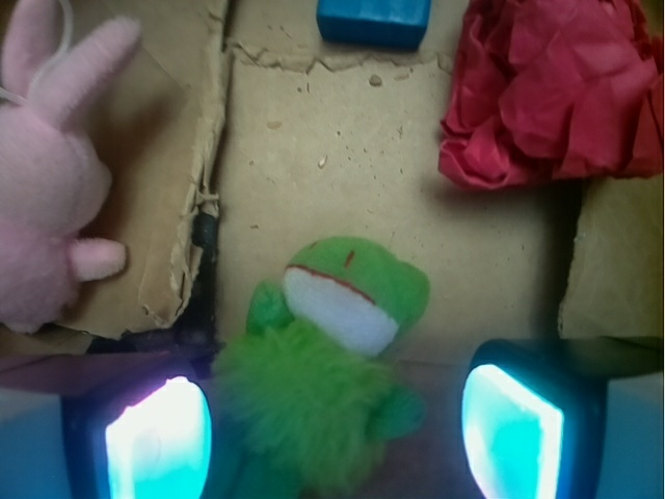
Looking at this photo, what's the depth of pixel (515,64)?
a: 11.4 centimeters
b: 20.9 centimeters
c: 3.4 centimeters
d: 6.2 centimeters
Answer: d
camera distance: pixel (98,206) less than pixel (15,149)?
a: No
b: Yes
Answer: a
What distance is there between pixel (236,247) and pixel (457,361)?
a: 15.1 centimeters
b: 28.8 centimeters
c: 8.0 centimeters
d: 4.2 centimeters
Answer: c
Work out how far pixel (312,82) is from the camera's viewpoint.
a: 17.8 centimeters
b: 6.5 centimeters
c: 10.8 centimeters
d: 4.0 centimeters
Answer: c
